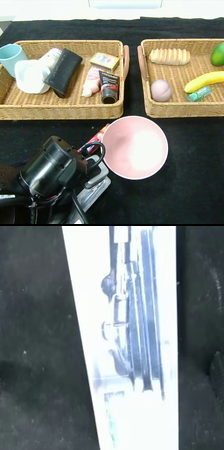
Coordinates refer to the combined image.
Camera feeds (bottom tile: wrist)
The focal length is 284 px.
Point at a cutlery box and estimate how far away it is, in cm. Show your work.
Position in the image: (133, 346)
Edges: (84, 353), (177, 351)
Size in pixels = √((177 − 84)² + (353 − 351)²) = 93 px
True size ≈ 3.4 cm
Depth = focal length × true size / size in pixels = 284 × 3.4 / 93 = 10.4 cm
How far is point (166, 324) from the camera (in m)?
0.10
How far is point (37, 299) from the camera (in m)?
0.11
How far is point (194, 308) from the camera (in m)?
0.11
